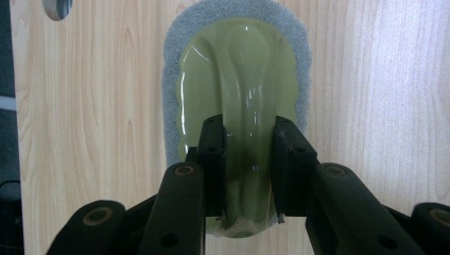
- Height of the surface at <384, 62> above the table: 0.0 cm.
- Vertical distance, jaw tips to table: 9.7 cm.
